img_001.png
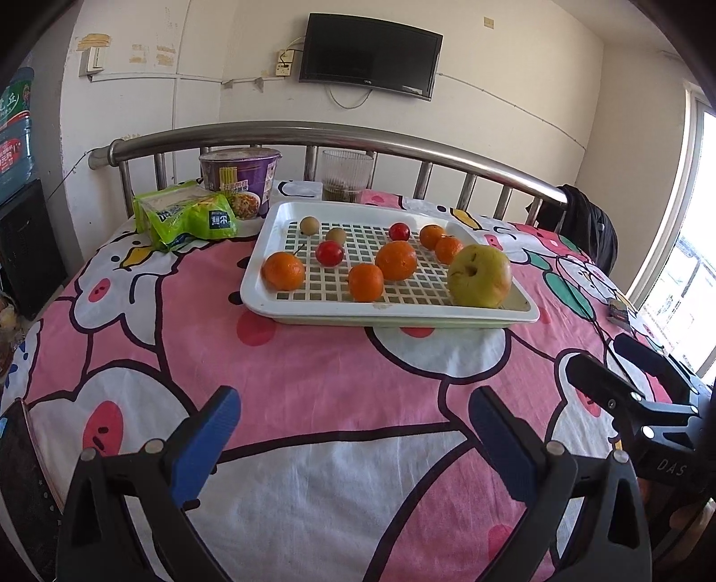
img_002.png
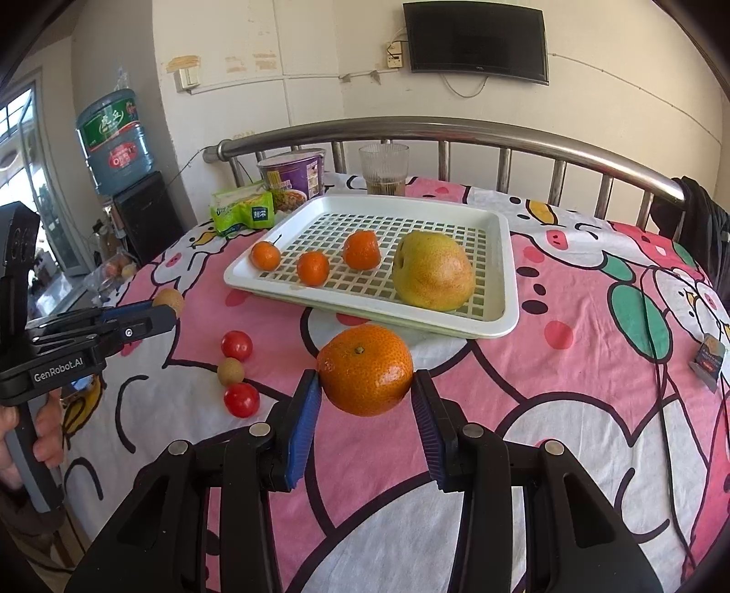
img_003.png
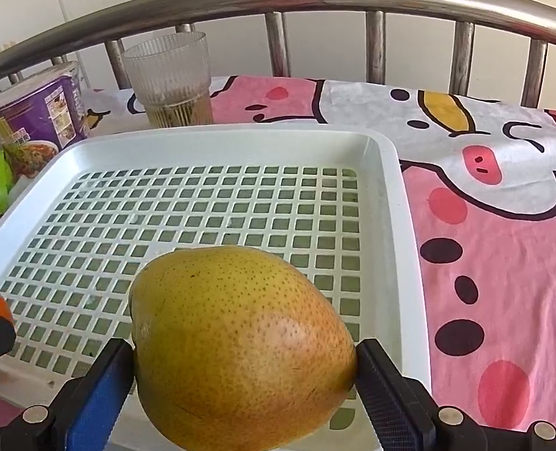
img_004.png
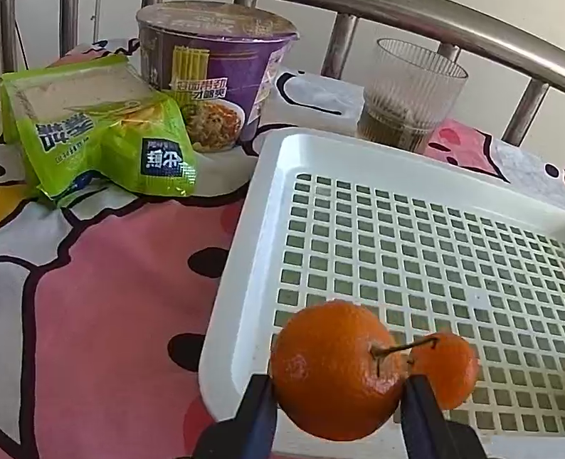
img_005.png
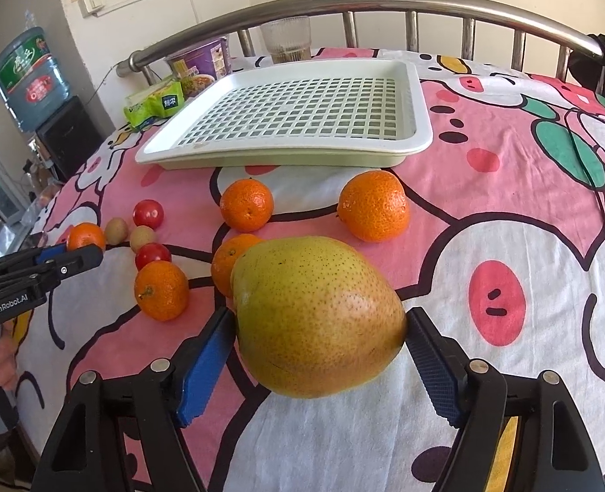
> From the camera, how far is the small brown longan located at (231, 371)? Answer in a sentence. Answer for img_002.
Its depth is about 0.218 metres.
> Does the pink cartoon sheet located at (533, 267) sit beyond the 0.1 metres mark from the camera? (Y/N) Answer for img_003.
Y.
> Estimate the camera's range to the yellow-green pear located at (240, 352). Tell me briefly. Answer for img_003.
Close to 0.082 metres.
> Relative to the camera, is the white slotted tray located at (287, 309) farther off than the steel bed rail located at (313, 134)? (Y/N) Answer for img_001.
N.
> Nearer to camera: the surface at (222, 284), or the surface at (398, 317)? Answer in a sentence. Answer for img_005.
The surface at (398, 317) is closest.
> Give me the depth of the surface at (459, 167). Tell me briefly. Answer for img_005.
Approximately 0.207 metres.
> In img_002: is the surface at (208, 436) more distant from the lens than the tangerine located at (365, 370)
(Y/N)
Y.
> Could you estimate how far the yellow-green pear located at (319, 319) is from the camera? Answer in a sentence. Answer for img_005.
I'd estimate 0.084 metres.
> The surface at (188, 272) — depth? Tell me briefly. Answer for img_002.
0.387 metres or so.
